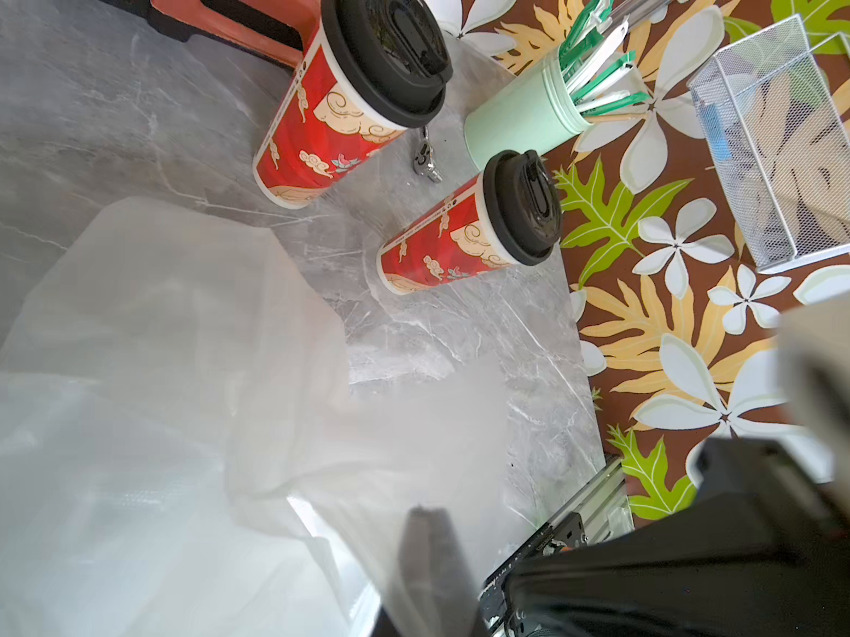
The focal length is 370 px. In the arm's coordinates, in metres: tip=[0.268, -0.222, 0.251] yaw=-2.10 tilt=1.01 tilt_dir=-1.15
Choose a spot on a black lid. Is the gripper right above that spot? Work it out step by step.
Black lid: at (385, 37)
Where the gripper would land: (200, 477)
Error right in the picture: about 0.016 m
Error up in the picture: about 0.222 m
Picture right, in the arm's axes = (cos(yaw), sin(yaw)) = (cos(-2.10), sin(-2.10)) = (-0.505, -0.863)
Picture up, in the arm's axes = (-sin(yaw), cos(yaw)) = (0.863, -0.505)
Move = error right * picture right + error up * picture up = 0.016 * (-0.505, -0.863) + 0.222 * (0.863, -0.505) = (0.184, -0.126) m
New position = tip + move = (0.268, -0.222) + (0.184, -0.126) = (0.452, -0.348) m
Distance to move = sqrt(0.184^2 + (-0.126)^2) = 0.223 m
Lined up (within 0.02 m)? 0.223 >= 0.02, so no
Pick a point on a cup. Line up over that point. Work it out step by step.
Cup: at (495, 226)
Where the gripper would land: (200, 477)
Error right in the picture: about 0.134 m
Error up in the picture: about 0.167 m
Picture right, in the arm's axes = (cos(yaw), sin(yaw)) = (cos(-2.10), sin(-2.10)) = (-0.505, -0.863)
Picture up, in the arm's axes = (-sin(yaw), cos(yaw)) = (0.863, -0.505)
Move = error right * picture right + error up * picture up = 0.134 * (-0.505, -0.863) + 0.167 * (0.863, -0.505) = (0.076, -0.200) m
New position = tip + move = (0.268, -0.222) + (0.076, -0.200) = (0.344, -0.422) m
Distance to move = sqrt(0.076^2 + (-0.200)^2) = 0.214 m
Lined up already (within 0.02 m)? 0.214 >= 0.02, so no
